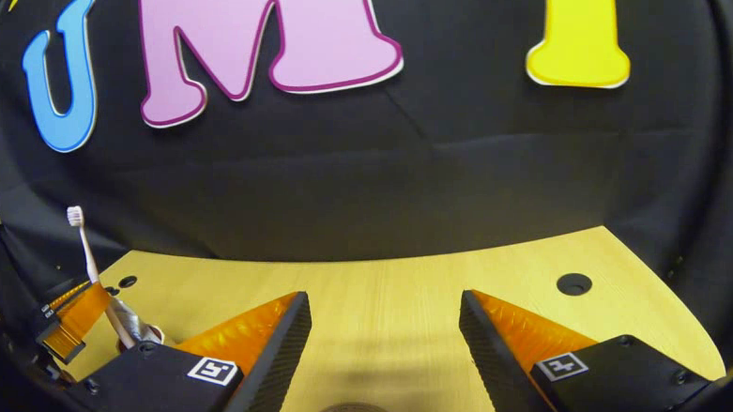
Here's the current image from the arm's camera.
For this image, determine the depth of the spot at (581, 242). Round it. Don't use digits.
Answer:
Forty-two centimetres.
Between the spot at (561, 131) and the spot at (160, 190), which is further from where the shot was taken?
Answer:
The spot at (160, 190).
What's the camera's distance to the spot at (177, 60)? Round it. Don't use digits.
Answer:
Twenty-nine centimetres.
How far is the spot at (579, 140) from the spot at (581, 242)? Round it. Don't use digits.
Answer:
Twenty-one centimetres.
How far does the spot at (579, 140) lie from the point of view of this shot? Round it. Don't use digits.
Answer:
Thirty-three centimetres.
How much is the distance from the spot at (561, 131) to the spot at (607, 5)? Round it. Don't use digits.
Answer:
Twenty-two centimetres.
Depth of the spot at (580, 307) from the viewer? Round it. Don't use digits.
Answer:
Thirty centimetres.
